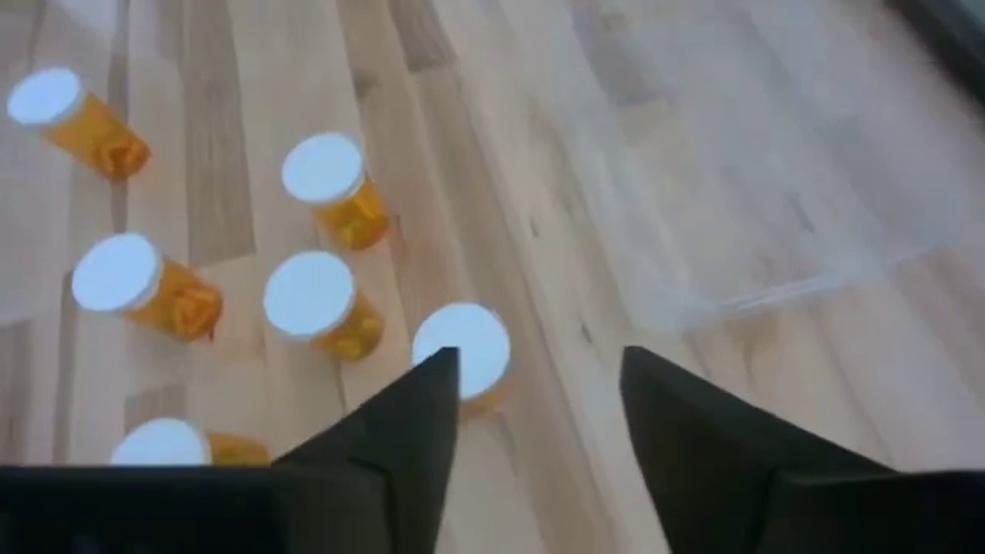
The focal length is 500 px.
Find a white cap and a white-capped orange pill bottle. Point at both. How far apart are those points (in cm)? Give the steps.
White cap: at (464, 325), depth ~ 23.1 cm
White-capped orange pill bottle: at (53, 106), depth ~ 31.0 cm
Offset in the image plane ~ 29.2 cm
Depth offset = 31.0 - 23.1 = 7.9 cm
Total distance = sqrt(offset in the image plane**2 + depth offset**2) = sqrt(29.2**2 + 7.9**2) = 30.2 cm
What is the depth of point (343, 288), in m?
0.24
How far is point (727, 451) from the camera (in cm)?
6.6
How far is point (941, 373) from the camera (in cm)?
26.9
